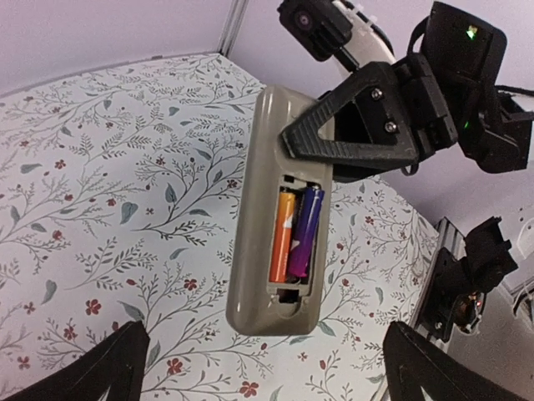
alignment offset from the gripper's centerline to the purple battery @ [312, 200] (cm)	right 2.2, up 2.8
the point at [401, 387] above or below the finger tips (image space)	below
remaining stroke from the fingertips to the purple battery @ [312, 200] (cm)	6.0
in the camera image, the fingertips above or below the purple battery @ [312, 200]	below
